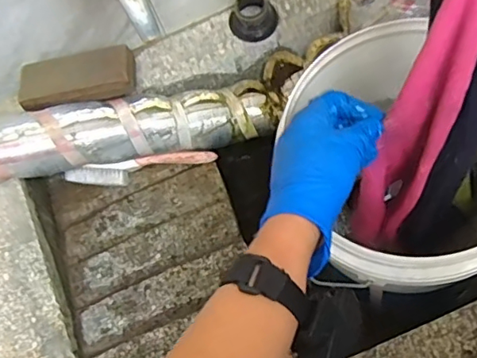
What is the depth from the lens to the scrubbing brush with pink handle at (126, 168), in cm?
66.5
